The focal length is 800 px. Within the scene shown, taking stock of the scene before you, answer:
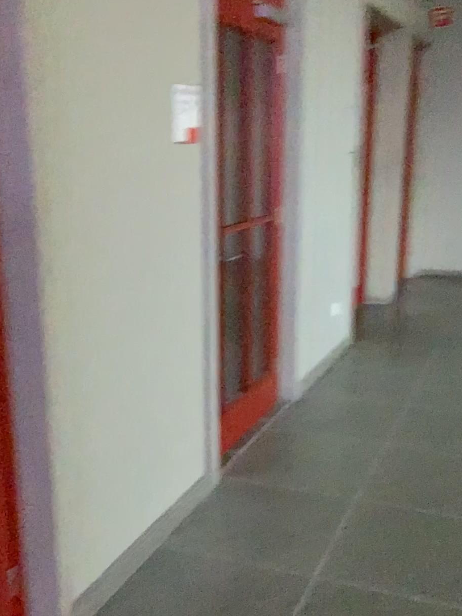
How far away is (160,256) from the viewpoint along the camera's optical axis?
309 centimetres

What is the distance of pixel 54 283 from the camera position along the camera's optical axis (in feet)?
7.86

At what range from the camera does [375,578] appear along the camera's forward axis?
2.82 meters

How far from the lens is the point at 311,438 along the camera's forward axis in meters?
4.20

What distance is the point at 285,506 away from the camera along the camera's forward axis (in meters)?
3.41

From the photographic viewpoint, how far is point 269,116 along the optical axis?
4355mm

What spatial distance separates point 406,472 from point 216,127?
181 centimetres

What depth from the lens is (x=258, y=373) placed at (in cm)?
449

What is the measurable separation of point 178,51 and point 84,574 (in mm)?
1951

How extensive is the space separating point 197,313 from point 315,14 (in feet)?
7.49

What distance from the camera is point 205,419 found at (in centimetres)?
362

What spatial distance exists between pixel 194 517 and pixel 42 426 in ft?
3.82

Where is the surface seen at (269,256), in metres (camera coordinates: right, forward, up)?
(0.22, 4.50, 0.29)

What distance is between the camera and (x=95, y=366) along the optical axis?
267 cm

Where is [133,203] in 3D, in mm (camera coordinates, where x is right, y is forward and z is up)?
(-341, 2845, 365)

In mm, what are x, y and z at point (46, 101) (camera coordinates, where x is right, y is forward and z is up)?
(-517, 2298, 579)
